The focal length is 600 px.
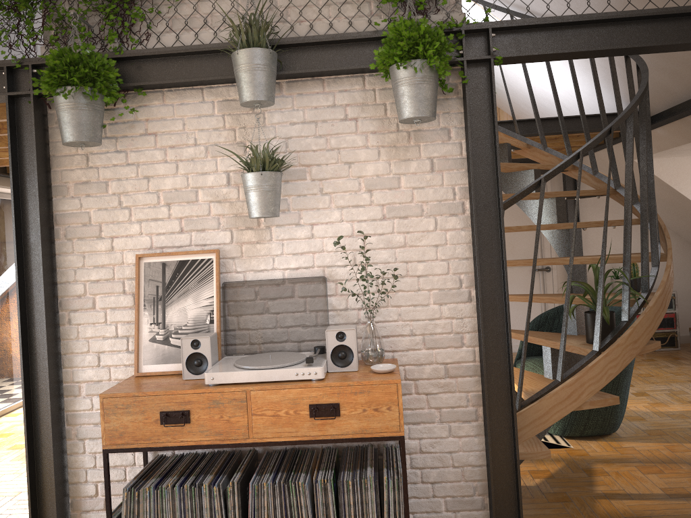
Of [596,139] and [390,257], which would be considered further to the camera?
[596,139]

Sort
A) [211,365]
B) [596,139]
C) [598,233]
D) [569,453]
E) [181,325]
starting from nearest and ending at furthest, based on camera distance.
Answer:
1. [211,365]
2. [181,325]
3. [596,139]
4. [569,453]
5. [598,233]

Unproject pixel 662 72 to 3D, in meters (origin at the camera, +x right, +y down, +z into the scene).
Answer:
(2.35, -1.19, 4.42)

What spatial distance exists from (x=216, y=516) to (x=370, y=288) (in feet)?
3.94

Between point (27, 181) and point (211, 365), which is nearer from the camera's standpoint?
point (211, 365)

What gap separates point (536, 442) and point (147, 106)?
8.62 feet

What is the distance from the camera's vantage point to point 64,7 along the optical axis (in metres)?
2.88

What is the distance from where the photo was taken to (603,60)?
482 centimetres

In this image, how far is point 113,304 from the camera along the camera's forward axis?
2.97 meters

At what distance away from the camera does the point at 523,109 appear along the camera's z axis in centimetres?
701

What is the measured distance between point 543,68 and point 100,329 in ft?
15.1

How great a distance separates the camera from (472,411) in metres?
2.88

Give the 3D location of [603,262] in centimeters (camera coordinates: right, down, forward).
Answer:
(134, 15, 310)

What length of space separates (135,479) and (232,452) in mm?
445

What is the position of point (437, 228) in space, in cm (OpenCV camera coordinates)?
(45, -2, 289)

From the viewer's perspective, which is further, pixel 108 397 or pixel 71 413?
pixel 71 413

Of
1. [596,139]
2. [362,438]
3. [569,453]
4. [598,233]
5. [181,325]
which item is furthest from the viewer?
[598,233]

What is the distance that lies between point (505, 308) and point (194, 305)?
1.48 metres

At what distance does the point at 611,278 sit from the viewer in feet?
23.5

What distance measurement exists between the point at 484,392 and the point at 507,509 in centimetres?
57

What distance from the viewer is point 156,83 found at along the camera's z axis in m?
2.87

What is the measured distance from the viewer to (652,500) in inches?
130

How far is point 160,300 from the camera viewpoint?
2885mm
